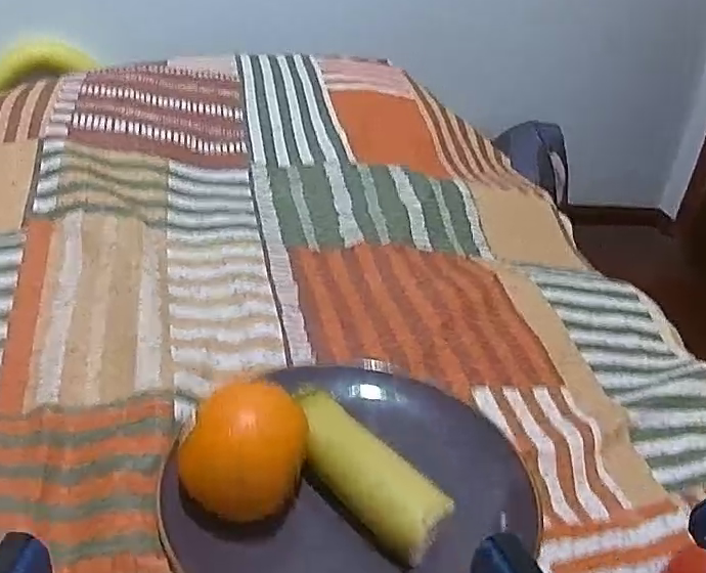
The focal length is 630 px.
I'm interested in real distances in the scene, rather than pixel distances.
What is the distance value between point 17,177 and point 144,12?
0.92m

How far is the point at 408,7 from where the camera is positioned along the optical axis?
146.3 cm

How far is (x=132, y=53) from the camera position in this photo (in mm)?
1274

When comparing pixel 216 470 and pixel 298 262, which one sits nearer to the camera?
pixel 216 470

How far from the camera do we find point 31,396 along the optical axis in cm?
33.4

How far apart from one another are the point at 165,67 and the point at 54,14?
2.308ft

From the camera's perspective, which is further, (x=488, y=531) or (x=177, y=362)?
(x=177, y=362)

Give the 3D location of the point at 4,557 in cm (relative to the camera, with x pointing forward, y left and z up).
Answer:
(9.1, 6.1, -4.7)

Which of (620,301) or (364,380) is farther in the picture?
(620,301)

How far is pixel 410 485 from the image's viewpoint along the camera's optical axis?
0.29m

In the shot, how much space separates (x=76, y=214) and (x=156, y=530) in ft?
0.94

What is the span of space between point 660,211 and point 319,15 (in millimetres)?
1574

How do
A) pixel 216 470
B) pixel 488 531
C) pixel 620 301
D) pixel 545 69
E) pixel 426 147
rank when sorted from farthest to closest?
1. pixel 545 69
2. pixel 426 147
3. pixel 620 301
4. pixel 488 531
5. pixel 216 470

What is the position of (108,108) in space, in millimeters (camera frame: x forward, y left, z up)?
(575, 234, 182)

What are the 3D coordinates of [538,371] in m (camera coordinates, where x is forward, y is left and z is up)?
(0.425, -0.131, -0.056)

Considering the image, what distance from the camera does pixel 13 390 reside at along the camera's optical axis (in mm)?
338

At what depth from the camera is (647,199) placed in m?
2.23

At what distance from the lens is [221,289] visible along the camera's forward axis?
0.45 m

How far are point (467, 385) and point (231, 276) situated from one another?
0.616 feet

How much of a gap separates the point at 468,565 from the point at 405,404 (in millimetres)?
108

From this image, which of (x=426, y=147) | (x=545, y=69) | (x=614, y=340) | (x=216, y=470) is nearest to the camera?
(x=216, y=470)

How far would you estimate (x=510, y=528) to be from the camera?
0.30 m

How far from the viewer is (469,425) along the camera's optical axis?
1.160 feet
